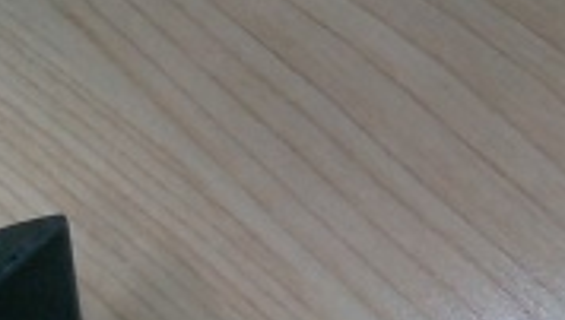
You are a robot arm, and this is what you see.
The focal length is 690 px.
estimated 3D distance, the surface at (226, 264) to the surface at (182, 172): 0.02 m
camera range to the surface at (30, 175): 0.12 m
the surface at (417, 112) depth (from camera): 0.12 m
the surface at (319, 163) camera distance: 0.11 m
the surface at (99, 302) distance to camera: 0.10 m
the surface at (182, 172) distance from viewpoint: 0.11 m
